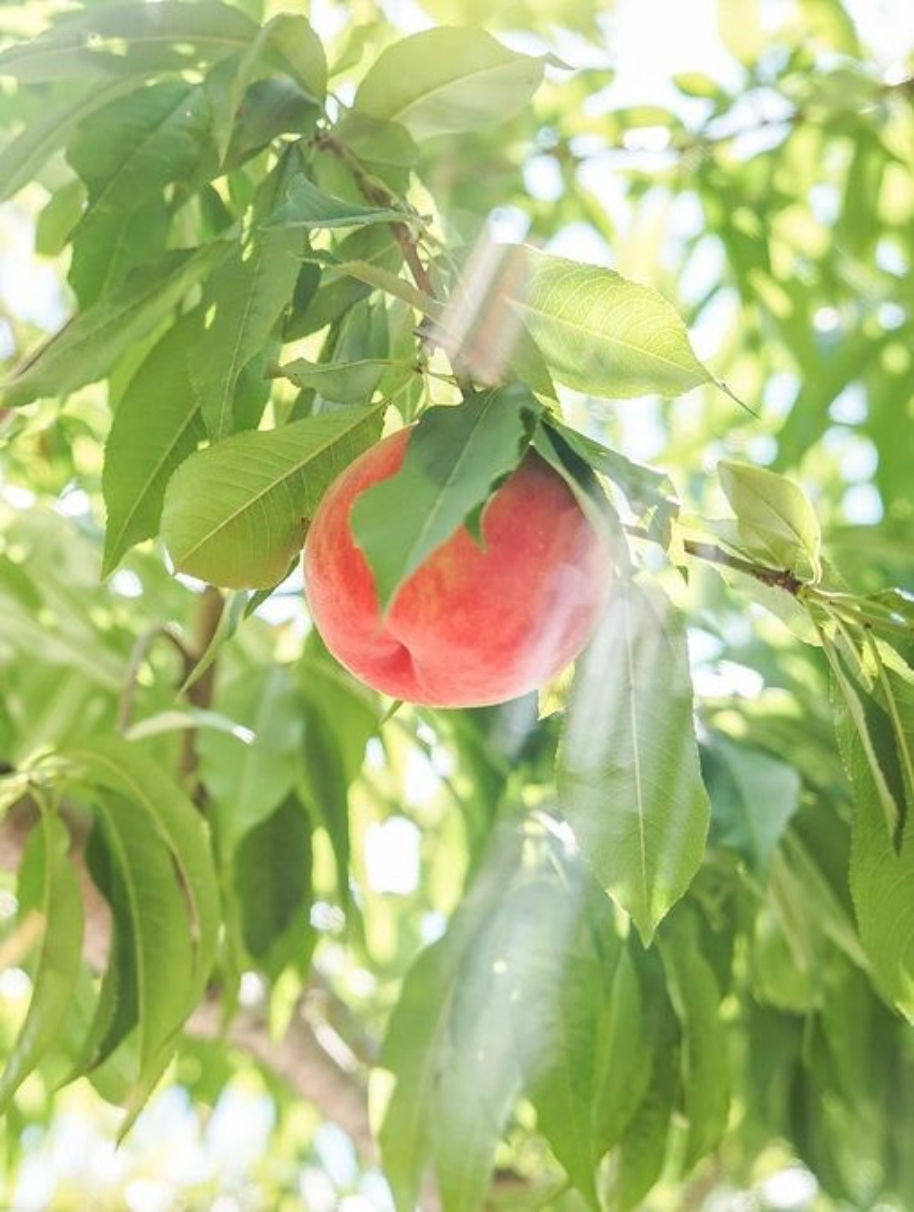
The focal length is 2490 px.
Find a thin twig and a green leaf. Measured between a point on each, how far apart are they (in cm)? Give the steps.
Thin twig: at (731, 562), depth: about 61.9 cm
Green leaf: at (634, 758), depth: about 60.5 cm
Difference in the image plane: about 5.4 cm
Depth difference = 61.9 - 60.5 = 1.4 cm
Straight-line distance = sqrt(difference in the image plane^2 + depth difference^2) = sqrt(5.4^2 + 1.4^2) = 5.6 cm
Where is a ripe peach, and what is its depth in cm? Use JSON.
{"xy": [462, 591], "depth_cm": 58.7}
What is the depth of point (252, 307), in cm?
64.8
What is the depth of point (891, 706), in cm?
63.6
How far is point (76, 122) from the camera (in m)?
0.75
